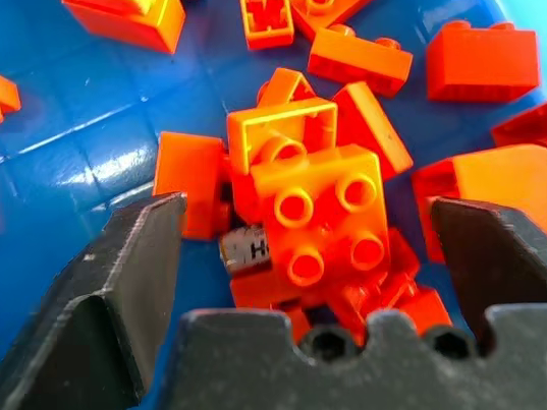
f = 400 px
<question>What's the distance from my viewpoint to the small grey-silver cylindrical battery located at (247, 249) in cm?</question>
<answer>~11.7 cm</answer>
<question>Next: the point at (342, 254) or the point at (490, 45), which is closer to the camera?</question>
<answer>The point at (342, 254)</answer>
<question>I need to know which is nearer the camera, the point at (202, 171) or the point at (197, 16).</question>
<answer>The point at (202, 171)</answer>
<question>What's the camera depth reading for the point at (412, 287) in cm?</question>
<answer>~11.6 cm</answer>
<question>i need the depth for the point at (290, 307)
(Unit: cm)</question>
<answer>~11.8 cm</answer>
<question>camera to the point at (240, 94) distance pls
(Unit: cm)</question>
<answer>~14.0 cm</answer>
